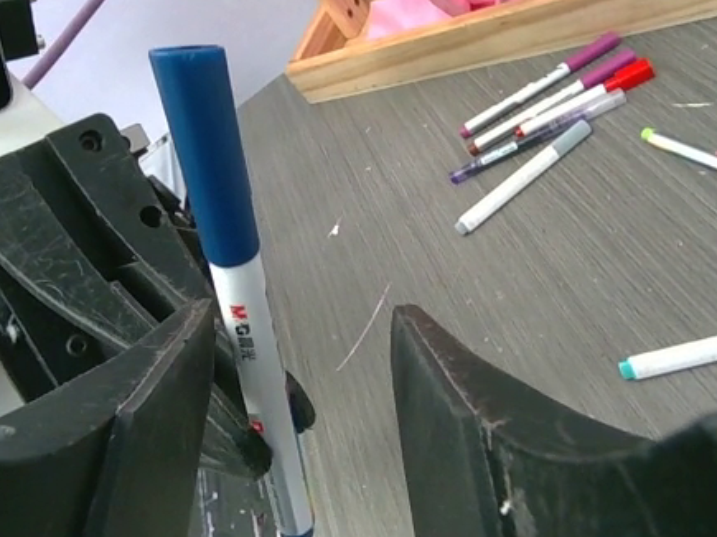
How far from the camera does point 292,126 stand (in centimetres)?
72.5

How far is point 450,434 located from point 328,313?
1.466 feet

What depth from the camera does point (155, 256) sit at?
7.32 inches

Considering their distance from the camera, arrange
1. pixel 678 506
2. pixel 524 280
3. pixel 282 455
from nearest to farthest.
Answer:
pixel 678 506
pixel 282 455
pixel 524 280

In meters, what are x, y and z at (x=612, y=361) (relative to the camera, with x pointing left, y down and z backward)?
(-0.146, 0.053, -0.387)

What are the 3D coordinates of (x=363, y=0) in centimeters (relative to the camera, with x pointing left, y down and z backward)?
(-0.6, -32.6, -77.3)

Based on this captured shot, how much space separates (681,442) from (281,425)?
4.74 inches

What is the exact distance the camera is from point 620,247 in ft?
1.389

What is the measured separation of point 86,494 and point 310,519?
0.390 ft

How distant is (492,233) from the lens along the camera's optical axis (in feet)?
1.595

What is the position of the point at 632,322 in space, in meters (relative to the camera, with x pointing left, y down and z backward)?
(-0.160, 0.031, -0.393)

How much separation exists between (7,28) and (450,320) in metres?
0.339

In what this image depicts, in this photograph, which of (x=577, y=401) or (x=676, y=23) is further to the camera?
(x=676, y=23)

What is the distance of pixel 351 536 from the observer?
1.359 feet

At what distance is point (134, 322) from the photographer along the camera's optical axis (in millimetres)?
171

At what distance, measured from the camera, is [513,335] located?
1.413ft

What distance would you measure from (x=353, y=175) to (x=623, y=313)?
0.967ft

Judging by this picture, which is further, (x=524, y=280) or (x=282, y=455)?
(x=524, y=280)

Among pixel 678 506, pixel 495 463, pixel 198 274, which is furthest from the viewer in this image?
pixel 198 274

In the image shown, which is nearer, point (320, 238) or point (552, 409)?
point (552, 409)

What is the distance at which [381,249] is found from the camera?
540mm

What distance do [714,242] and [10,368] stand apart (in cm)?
37.6

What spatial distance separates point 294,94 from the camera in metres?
0.764
